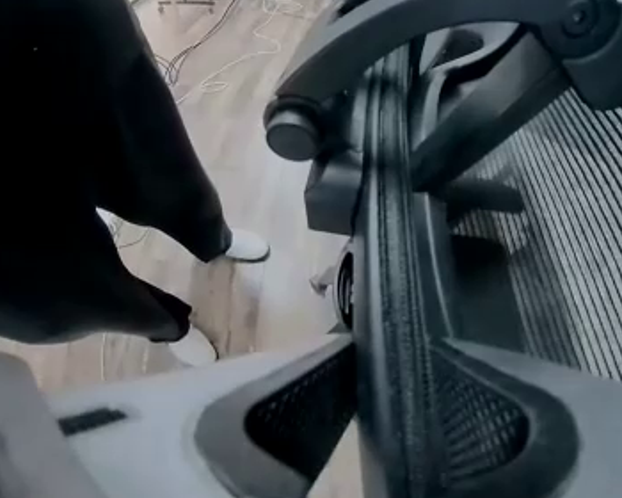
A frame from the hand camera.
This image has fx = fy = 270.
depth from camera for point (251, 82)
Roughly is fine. Close to 5 ft.
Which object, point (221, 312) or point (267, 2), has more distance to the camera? Point (267, 2), it's more distant.
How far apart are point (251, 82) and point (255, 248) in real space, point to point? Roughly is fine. My estimate is 4 ft.
